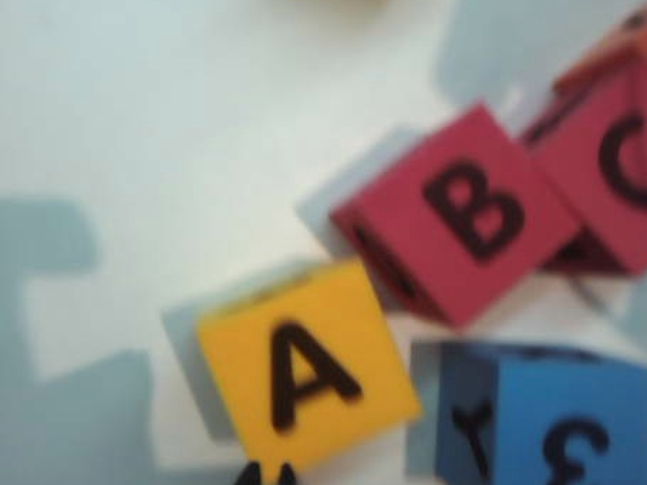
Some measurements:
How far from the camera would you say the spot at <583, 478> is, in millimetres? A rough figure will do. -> 188
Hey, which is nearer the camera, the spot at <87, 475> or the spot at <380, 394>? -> spot at <380, 394>
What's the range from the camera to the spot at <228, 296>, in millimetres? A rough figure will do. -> 225
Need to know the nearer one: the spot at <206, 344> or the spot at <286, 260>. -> spot at <206, 344>
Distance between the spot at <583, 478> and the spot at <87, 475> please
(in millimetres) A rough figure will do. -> 155
